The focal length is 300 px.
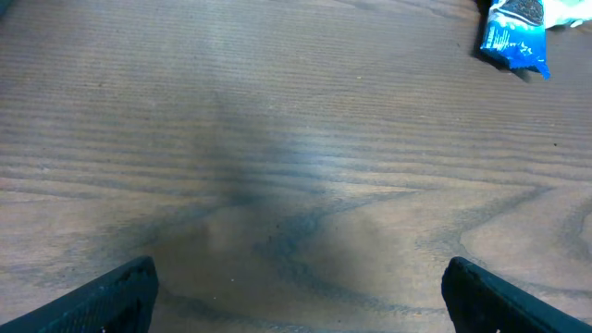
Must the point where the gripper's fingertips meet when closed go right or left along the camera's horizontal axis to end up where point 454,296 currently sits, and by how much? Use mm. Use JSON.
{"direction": "right", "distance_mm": 48}

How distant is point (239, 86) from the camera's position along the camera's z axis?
0.22 metres

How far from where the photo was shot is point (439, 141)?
0.745ft

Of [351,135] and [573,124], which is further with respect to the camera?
[573,124]

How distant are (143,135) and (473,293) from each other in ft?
0.61

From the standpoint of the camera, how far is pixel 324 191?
0.19 metres

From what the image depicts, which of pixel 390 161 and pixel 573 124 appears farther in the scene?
pixel 573 124

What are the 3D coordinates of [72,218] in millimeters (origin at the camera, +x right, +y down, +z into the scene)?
(-122, 28, 161)

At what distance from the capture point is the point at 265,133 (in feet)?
0.67

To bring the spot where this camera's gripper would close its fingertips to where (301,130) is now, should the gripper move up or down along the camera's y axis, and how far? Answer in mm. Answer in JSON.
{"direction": "up", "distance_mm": 59}

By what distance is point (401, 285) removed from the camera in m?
0.18

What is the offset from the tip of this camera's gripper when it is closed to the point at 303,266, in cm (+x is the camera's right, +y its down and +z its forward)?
(0.4, 2.3, 7.6)

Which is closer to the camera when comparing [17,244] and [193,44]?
[17,244]

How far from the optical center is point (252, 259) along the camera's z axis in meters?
0.17

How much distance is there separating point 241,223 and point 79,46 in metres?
0.17

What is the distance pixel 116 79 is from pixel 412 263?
22.6 cm

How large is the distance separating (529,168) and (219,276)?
0.788ft

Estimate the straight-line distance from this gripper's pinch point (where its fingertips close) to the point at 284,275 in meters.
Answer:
0.08

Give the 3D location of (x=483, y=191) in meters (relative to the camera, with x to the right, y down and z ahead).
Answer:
(0.134, 0.017, 0.215)

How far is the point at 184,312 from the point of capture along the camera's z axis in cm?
15.2

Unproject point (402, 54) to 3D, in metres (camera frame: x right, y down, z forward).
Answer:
(0.091, -0.098, 0.260)

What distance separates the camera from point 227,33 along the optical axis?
235mm

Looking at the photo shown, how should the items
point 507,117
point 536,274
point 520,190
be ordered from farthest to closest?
point 507,117 → point 520,190 → point 536,274

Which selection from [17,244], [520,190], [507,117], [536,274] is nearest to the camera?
[17,244]

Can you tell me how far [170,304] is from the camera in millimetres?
152

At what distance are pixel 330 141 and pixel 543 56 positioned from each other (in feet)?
0.71

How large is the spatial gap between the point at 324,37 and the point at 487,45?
14.9cm
